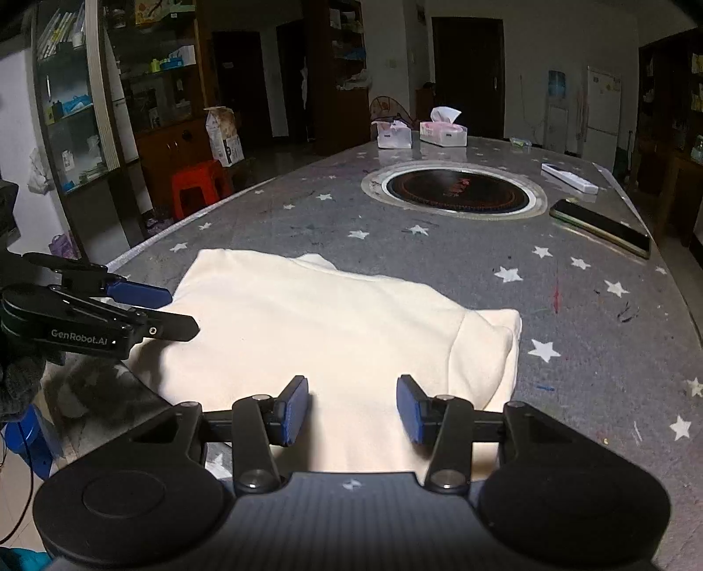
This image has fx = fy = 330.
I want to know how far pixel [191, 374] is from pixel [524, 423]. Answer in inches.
Going straight from pixel [191, 374] to pixel [524, 423] covers 7.3 inches.
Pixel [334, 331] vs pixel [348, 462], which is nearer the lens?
The nearer to the camera, of pixel [334, 331] and pixel [348, 462], is pixel [348, 462].
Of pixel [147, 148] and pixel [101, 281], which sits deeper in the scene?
From the camera's viewpoint, the farther of pixel [147, 148] and pixel [101, 281] is pixel [147, 148].
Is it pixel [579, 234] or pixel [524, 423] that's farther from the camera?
From the camera's viewpoint, the farther of pixel [579, 234] and pixel [524, 423] is pixel [579, 234].
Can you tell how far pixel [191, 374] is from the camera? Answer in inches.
The depth of pixel [191, 374] is 7.3 inches.
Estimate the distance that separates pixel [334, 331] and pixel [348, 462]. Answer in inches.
Measured point to point, pixel [334, 331] and pixel [348, 462] are 3.6 inches apart.
